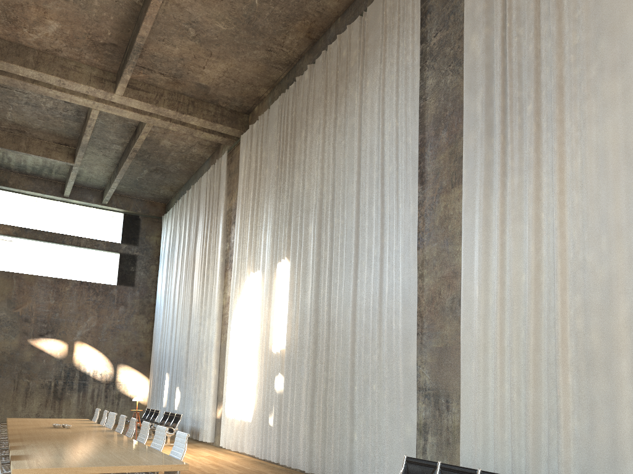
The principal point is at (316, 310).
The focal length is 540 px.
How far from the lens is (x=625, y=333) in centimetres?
519

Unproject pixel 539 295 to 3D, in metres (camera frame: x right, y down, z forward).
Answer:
(2.50, -0.17, 6.09)

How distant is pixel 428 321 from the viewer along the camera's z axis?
7.89 metres

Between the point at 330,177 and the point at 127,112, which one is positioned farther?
the point at 127,112

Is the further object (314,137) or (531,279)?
(314,137)

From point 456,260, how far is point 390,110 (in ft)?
10.1

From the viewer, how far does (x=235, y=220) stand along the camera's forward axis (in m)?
15.5

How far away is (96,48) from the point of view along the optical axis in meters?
12.8

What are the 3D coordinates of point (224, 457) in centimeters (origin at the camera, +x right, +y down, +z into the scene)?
(-214, 340, 1257)

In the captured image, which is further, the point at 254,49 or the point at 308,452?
the point at 254,49

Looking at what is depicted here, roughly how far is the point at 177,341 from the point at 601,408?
15501mm

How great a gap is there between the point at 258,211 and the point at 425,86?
614 cm

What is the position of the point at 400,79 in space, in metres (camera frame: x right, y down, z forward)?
(1.37, -3.79, 8.89)

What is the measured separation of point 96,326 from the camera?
71.5ft

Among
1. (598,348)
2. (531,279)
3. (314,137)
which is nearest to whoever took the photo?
(598,348)

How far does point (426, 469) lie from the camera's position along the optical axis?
20.5ft

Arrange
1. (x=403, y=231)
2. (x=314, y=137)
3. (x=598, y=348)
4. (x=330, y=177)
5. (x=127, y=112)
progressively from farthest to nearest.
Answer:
(x=127, y=112) → (x=314, y=137) → (x=330, y=177) → (x=403, y=231) → (x=598, y=348)

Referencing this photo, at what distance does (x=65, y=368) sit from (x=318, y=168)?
1488 cm

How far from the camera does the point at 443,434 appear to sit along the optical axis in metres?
7.36

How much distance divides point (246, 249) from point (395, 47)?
6565 millimetres

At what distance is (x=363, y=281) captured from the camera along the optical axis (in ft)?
30.2

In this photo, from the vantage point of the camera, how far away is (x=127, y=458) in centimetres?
580

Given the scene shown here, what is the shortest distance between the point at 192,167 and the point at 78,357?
8.72 metres
